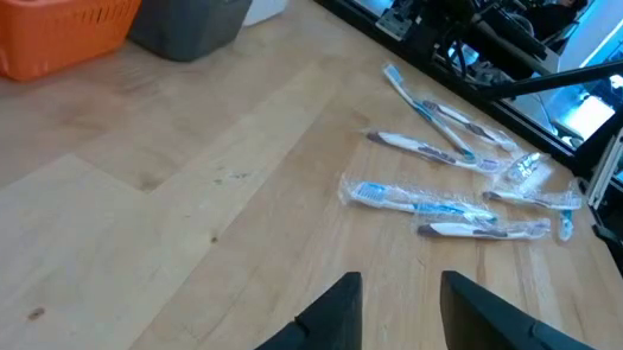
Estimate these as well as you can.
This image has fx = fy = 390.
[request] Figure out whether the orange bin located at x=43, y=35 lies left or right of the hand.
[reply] left
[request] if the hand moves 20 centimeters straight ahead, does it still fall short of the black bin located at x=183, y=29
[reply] yes
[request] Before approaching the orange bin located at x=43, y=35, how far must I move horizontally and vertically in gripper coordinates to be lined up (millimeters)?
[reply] 189 millimeters to the left and 78 millimeters up
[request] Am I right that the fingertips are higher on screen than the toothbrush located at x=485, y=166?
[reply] no
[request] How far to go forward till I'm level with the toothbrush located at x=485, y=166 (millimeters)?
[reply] 382 millimeters
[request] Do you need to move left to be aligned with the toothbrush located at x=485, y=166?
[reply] no
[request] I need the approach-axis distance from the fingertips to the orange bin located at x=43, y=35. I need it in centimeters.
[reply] 13.6 centimeters
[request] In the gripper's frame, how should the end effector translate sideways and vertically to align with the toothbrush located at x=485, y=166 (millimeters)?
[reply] 143 millimeters to the right and 50 millimeters down
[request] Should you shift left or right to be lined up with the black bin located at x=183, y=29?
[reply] left
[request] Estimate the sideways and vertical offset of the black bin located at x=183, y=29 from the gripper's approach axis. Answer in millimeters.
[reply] 153 millimeters to the left and 92 millimeters up
